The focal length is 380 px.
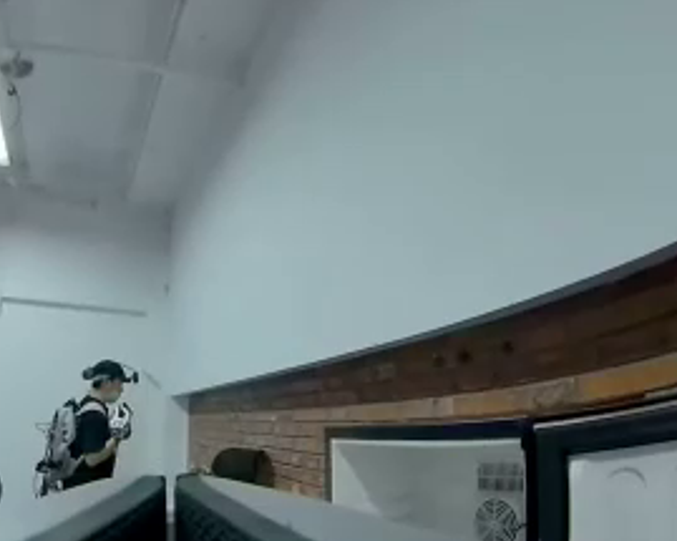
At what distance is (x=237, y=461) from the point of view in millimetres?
1562

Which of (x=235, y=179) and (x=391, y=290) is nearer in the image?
(x=391, y=290)

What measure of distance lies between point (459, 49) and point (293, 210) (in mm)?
795

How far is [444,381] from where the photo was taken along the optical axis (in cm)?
100.3

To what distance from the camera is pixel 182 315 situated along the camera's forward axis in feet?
8.63

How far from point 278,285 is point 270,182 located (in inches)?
18.24

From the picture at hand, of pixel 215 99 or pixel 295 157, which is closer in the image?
pixel 295 157

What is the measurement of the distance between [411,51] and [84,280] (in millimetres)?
2851

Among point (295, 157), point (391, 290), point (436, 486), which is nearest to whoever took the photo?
point (436, 486)

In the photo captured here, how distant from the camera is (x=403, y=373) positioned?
111.4 cm

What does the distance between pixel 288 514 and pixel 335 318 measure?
1.11 m

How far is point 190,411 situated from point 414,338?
7.632ft

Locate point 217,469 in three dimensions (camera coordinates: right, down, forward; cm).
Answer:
(-51.9, 96.5, 165.0)

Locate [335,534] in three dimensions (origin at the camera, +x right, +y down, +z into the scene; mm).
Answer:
(3, 51, 69)

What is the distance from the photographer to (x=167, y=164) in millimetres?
2664

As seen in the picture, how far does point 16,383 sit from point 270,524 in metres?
3.13

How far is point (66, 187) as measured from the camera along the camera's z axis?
2722 mm

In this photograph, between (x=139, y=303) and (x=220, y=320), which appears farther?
(x=139, y=303)

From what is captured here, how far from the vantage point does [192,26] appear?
5.602ft

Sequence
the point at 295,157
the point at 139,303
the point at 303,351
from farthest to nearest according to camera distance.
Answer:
the point at 139,303 > the point at 295,157 > the point at 303,351

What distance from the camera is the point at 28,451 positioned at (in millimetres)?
1941

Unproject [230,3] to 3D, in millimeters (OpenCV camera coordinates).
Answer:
(-424, -1333, 1668)

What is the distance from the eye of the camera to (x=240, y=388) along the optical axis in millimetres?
1979
